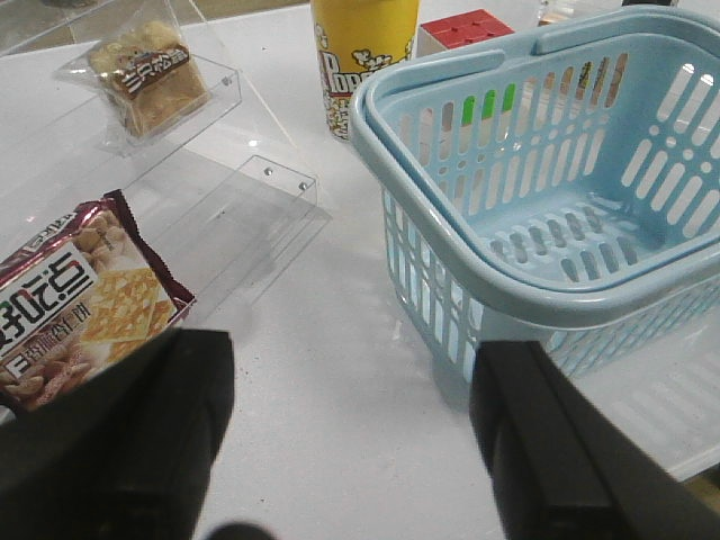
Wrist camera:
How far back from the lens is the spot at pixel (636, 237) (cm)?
Close to 52 cm.
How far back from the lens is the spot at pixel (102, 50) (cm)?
Close to 44 cm.
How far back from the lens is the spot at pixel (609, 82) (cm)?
Close to 47 cm.
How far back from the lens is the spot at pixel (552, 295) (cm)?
Close to 26 cm.
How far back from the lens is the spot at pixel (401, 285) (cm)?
Close to 46 cm.
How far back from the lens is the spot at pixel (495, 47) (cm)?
Close to 41 cm.
